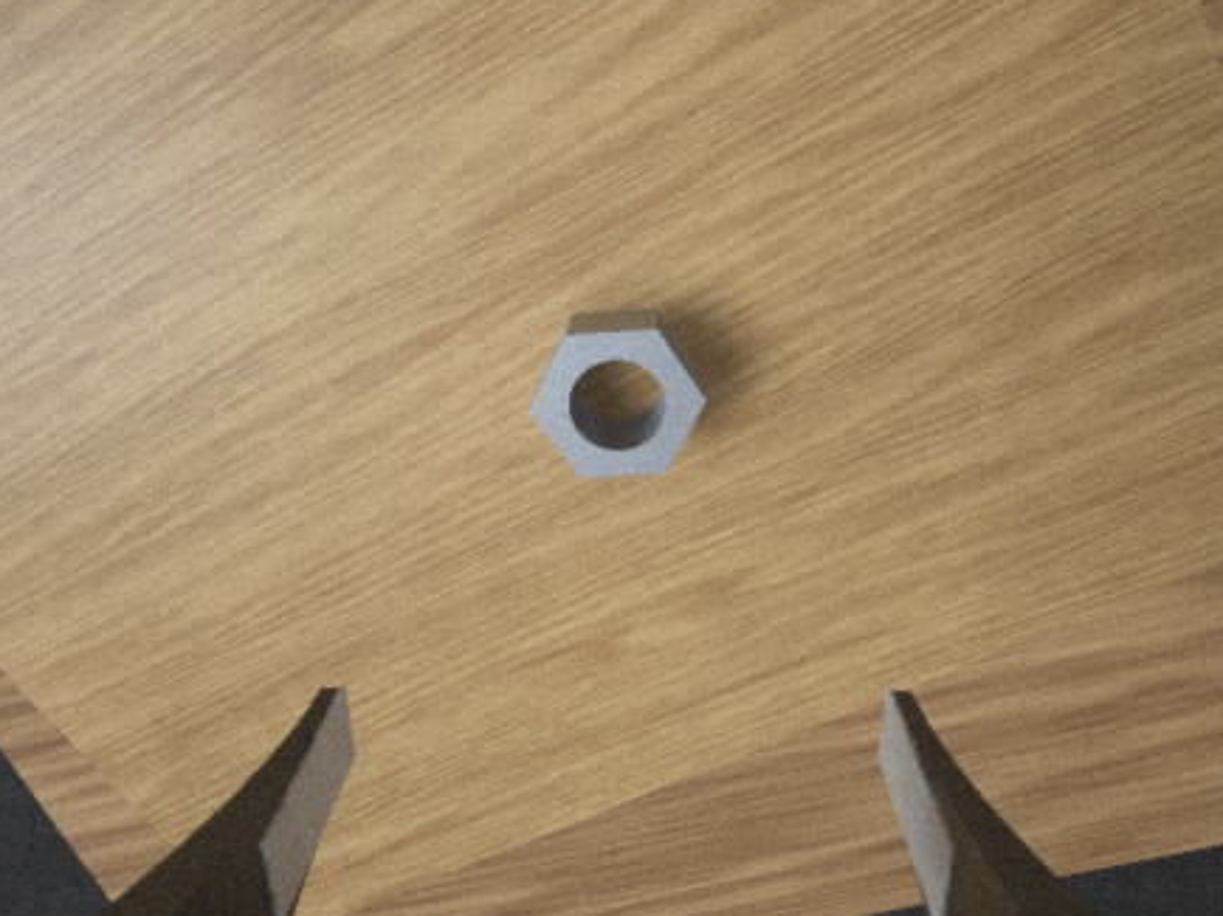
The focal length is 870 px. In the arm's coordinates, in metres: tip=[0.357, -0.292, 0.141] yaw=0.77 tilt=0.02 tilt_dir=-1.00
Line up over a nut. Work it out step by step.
Nut: pixel (618, 438)
Spot straight below the gripper: (630, 457)
Offset right in the image: about -0.004 m
Offset up in the image: about 0.002 m
Image right, in the arm's axes = (cos(yaw), sin(yaw)) = (cos(0.77), sin(0.77)) = (0.718, 0.696)
Image up, in the arm's axes = (-sin(yaw), cos(yaw)) = (-0.696, 0.718)
Move = offset right * image right + offset up * image up = -0.004 * (0.718, 0.696) + 0.002 * (-0.696, 0.718) = (-0.004, -0.001) m
Goal = tip + move = (0.357, -0.292) + (-0.004, -0.001) = (0.353, -0.293) m
Distance to move = sqrt((-0.004)^2 + (-0.001)^2) = 0.004 m
Lined up before moving (within 0.02 m)? 0.004 < 0.02, so yes
